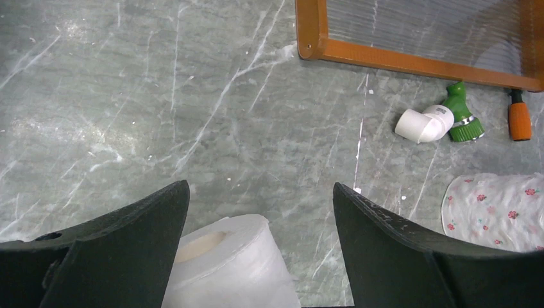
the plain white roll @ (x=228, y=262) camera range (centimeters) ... 15.9
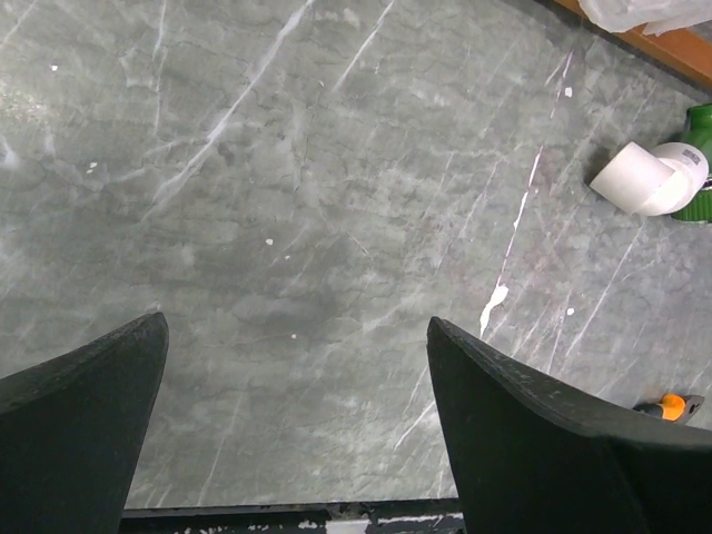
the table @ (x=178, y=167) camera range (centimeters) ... 16.9
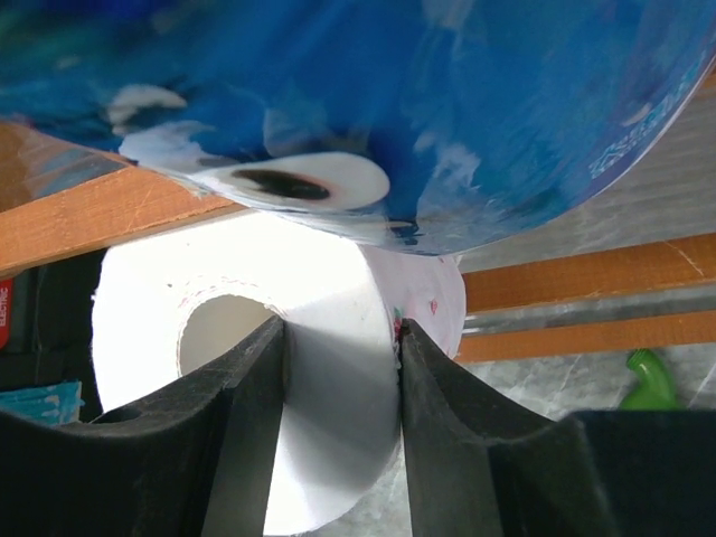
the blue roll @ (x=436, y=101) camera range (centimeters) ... 5.1
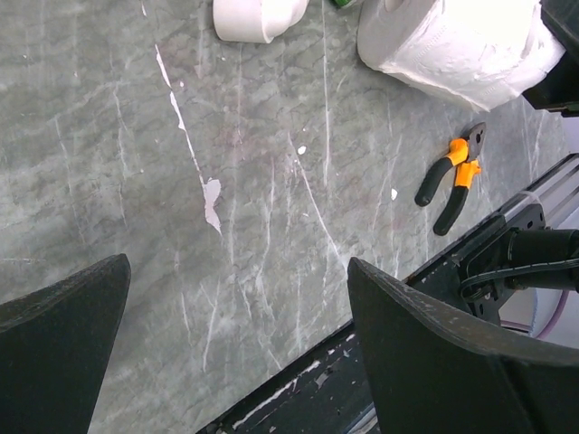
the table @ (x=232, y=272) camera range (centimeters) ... 24.1
